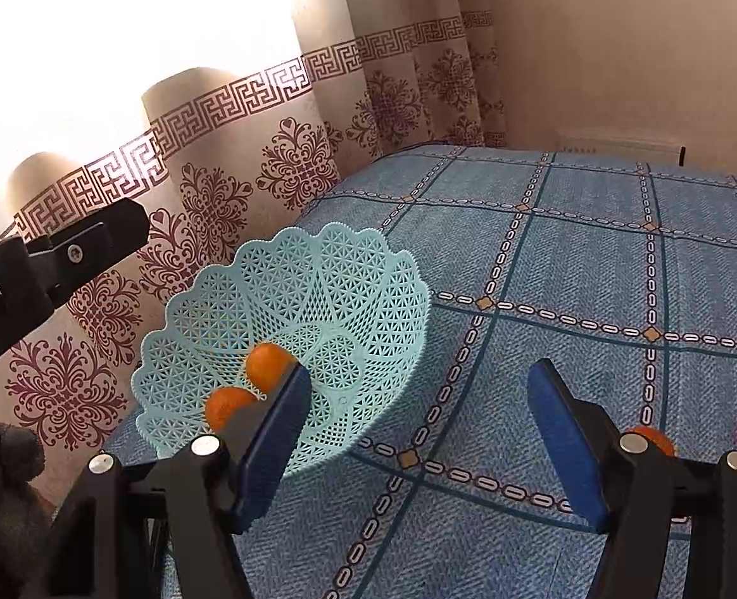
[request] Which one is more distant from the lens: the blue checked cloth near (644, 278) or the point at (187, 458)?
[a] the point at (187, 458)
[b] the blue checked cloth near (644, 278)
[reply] b
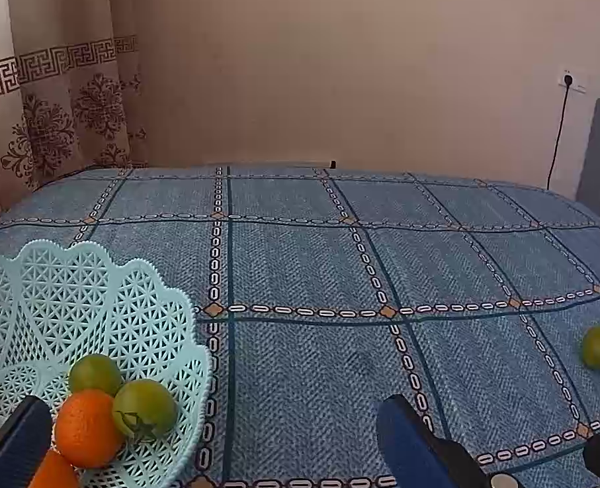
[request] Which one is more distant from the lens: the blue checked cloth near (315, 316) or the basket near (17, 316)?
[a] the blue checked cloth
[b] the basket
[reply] a
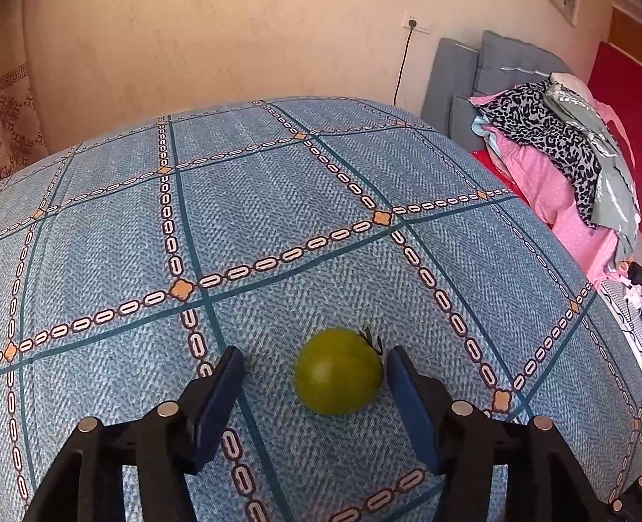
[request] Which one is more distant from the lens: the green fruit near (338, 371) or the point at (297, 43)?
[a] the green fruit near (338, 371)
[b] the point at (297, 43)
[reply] b
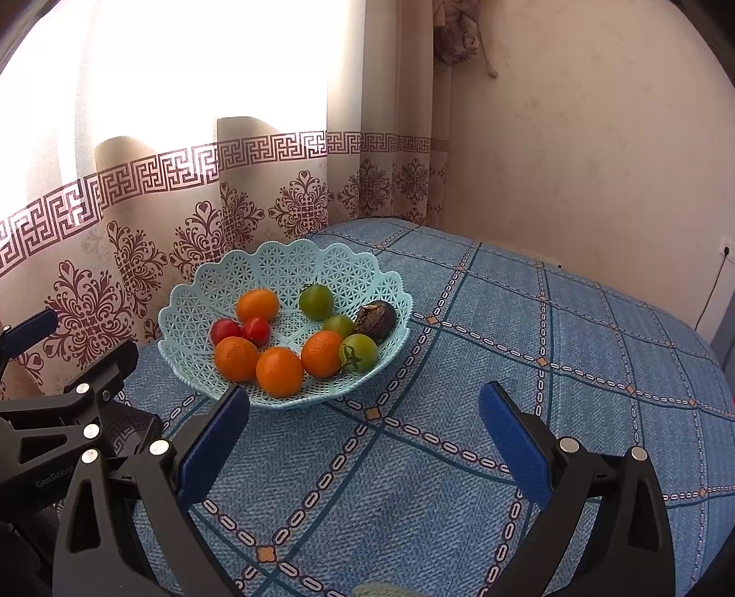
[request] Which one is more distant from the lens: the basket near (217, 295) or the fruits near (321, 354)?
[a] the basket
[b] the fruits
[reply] a
